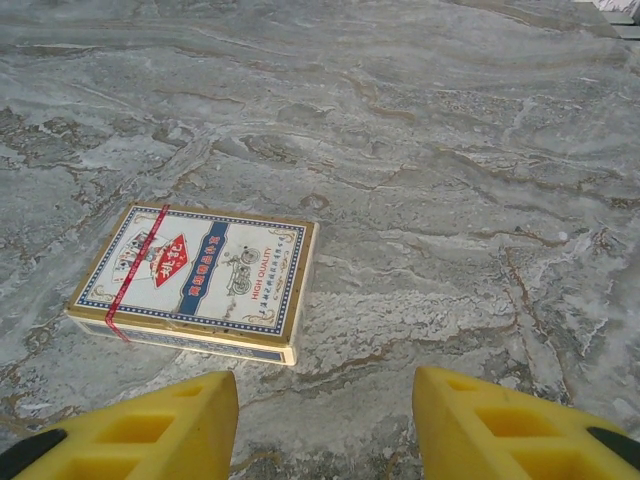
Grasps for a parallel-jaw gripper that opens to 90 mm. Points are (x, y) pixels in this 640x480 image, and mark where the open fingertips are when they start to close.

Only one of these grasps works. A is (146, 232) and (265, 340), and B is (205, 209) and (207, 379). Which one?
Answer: B

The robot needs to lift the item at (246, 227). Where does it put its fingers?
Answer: [[156, 380], [231, 208]]

